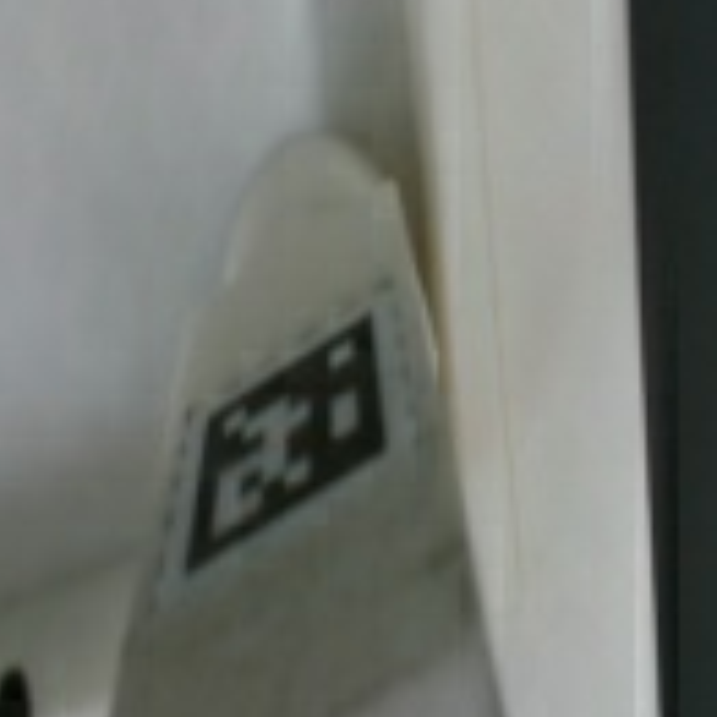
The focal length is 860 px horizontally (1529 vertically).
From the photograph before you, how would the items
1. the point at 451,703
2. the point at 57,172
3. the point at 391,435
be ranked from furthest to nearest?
the point at 57,172 → the point at 391,435 → the point at 451,703

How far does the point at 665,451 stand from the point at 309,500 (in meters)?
0.10

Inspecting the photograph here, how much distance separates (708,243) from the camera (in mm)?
158

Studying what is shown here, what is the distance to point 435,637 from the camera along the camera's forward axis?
66mm

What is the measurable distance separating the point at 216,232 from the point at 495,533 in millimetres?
55

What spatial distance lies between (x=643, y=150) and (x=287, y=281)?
75 millimetres

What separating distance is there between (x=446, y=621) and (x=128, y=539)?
4.08 inches

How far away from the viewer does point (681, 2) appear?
14.9 cm

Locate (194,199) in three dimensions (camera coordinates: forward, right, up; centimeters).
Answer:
(14.6, -2.8, 1.5)

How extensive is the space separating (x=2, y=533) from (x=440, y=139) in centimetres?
9.1

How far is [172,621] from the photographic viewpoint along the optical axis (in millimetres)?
78

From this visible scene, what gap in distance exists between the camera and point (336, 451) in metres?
0.09

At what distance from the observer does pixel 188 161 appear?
0.14 meters

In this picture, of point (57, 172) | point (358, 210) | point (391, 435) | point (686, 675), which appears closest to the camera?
point (391, 435)

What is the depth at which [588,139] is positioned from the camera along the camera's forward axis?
0.12m

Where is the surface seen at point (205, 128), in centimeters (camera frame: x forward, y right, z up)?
(14.4, -2.6, 2.2)

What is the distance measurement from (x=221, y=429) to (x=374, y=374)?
1.7cm

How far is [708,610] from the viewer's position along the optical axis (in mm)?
173

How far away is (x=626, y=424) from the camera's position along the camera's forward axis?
13.2 centimetres

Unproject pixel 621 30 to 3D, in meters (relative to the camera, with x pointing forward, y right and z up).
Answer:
(0.120, 0.036, 0.026)

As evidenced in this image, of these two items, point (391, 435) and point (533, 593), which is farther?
point (533, 593)

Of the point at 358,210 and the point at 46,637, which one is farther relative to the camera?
the point at 46,637

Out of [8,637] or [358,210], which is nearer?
[358,210]
